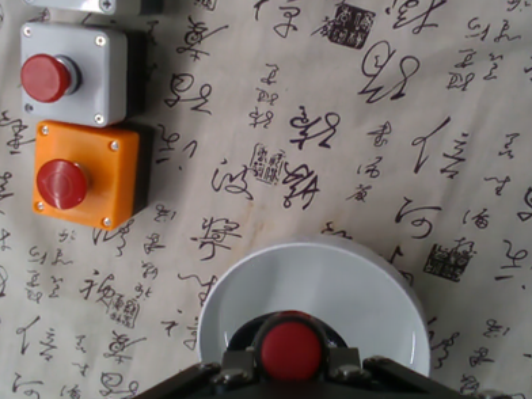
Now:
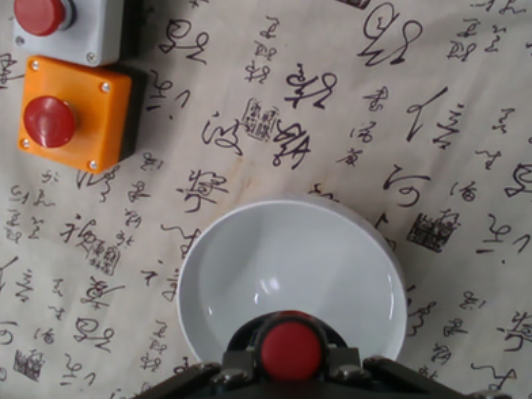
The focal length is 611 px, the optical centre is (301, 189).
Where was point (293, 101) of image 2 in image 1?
[299, 142]
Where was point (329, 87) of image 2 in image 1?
[332, 126]
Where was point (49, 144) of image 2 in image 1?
[63, 205]
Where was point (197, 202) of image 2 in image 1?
[212, 249]
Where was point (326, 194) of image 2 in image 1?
[339, 232]
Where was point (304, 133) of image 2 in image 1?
[312, 173]
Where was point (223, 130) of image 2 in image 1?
[232, 177]
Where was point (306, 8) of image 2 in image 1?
[303, 53]
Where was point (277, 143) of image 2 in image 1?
[286, 185]
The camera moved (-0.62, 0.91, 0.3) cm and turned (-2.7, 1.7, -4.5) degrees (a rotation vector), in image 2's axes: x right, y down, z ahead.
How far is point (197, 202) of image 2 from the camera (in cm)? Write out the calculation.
Match in image 1: (212, 249)
Lens distortion: small
Corrected for the turn = (212, 249) rotated by (2.7, -1.7, 4.5) degrees = (190, 212)
Parallax in y = 212 − 202 = 10 px
Pixels from centre = 212 − 189 = 23 px
Depth = (focal length × move down − pixels from centre × move ahead) ÷ parallax = (611 × 0.91 − 23 × 0.3) ÷ 10 = (556.01 − 6.9) ÷ 10 = 549.11 ÷ 10 = 54.9 cm
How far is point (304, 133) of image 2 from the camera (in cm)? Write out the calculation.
Match in image 1: (312, 173)
Lens distortion: small
Corrected for the turn = (312, 173) rotated by (2.7, -1.7, 4.5) degrees = (296, 144)
Parallax in y = 144 − 133 = 11 px
Pixels from centre = 144 − 189 = -45 px
Depth = (focal length × move down − pixels from centre × move ahead) ÷ parallax = (611 × 0.91 − (-45) × 0.3) ÷ 11 = (556.01 − (-13.5)) ÷ 11 = 569.51 ÷ 11 = 51.8 cm
